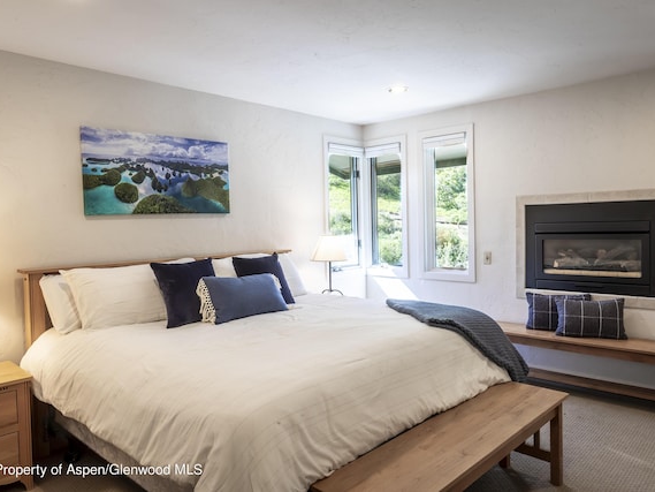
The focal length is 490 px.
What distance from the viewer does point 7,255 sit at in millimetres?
2994

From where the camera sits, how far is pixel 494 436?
2.21 meters

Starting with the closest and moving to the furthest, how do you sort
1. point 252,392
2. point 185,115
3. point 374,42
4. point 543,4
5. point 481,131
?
point 252,392 < point 543,4 < point 374,42 < point 185,115 < point 481,131

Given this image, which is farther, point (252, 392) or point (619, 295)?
point (619, 295)

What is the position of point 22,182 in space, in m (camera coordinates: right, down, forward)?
(-1.91, -0.40, 3.05)

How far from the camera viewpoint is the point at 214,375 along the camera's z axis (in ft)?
6.62

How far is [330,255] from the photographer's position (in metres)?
4.69

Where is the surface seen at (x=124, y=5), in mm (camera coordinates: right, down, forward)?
(-995, -1181, 2402)

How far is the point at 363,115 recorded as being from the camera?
16.4ft

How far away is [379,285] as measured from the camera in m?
5.43

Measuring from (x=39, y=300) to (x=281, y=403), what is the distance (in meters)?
2.03

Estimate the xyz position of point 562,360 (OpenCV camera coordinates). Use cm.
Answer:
(198, 96, 421)

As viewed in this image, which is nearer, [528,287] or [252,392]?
[252,392]

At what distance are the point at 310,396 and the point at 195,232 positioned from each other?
2428 millimetres

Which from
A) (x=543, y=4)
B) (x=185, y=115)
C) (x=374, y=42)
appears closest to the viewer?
(x=543, y=4)

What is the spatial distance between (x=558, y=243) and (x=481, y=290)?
2.64 feet

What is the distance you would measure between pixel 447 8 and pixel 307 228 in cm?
273

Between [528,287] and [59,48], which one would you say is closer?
[59,48]

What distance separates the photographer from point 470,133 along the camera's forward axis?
465 cm

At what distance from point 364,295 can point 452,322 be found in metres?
2.74

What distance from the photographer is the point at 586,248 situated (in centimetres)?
409

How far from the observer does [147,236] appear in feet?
12.1

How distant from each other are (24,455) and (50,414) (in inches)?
15.7
